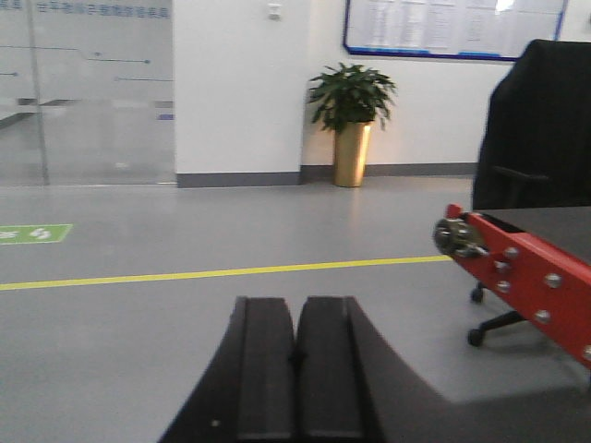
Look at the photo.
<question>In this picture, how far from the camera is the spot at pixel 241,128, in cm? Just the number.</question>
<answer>345.7</answer>
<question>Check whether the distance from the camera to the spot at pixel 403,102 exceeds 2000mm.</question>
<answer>yes</answer>
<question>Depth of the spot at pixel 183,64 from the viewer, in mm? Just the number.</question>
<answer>3232</answer>
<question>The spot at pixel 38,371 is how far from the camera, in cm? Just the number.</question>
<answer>148.2</answer>
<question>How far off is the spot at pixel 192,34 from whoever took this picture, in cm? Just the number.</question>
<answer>318.5</answer>
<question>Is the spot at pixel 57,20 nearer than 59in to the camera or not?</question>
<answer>no</answer>
